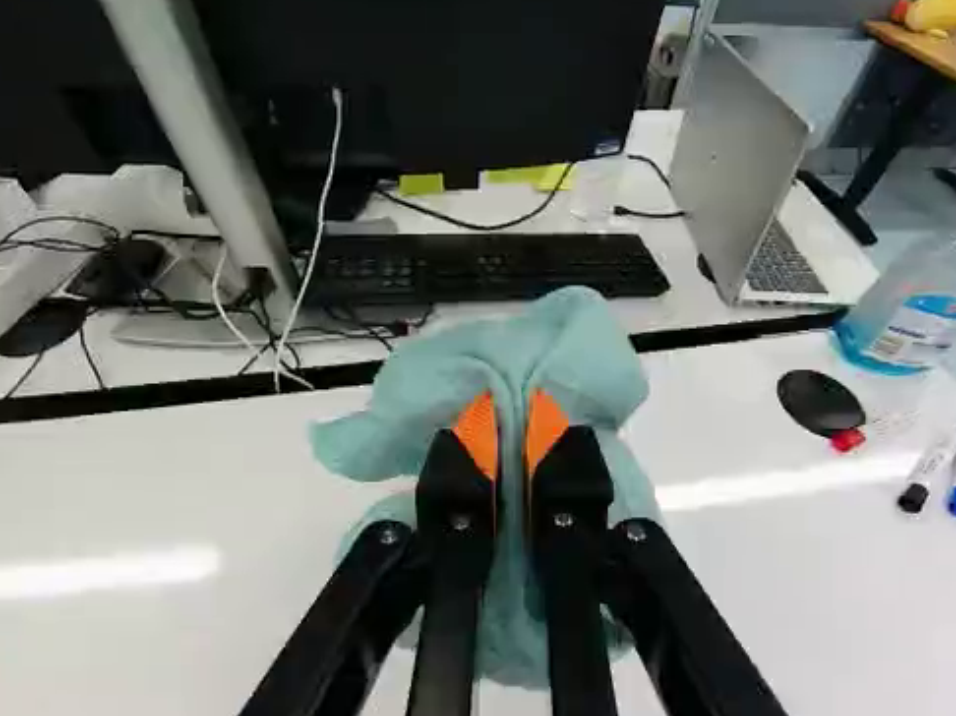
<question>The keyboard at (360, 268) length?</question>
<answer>41.5 centimeters.</answer>
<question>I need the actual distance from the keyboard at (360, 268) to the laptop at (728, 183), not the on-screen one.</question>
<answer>45.3 centimeters.</answer>
